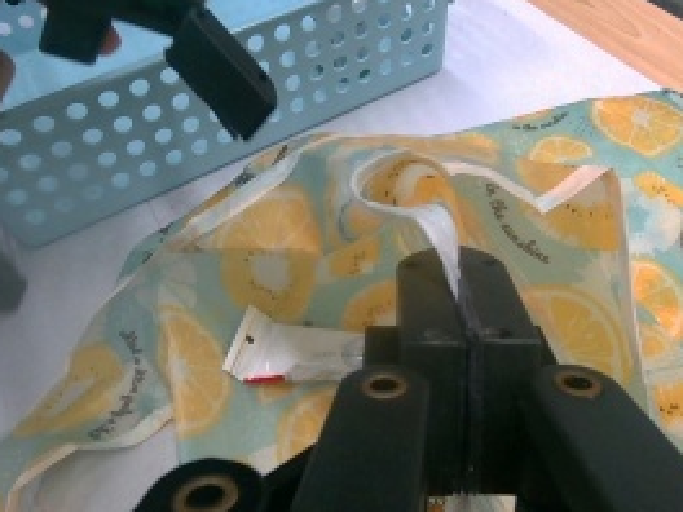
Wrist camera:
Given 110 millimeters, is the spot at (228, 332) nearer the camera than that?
No.
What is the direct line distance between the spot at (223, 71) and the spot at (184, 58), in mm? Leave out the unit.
15
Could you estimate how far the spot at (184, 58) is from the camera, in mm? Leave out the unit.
197
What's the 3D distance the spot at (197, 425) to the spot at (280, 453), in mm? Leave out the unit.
34
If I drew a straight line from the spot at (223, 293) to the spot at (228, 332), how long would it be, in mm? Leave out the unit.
18
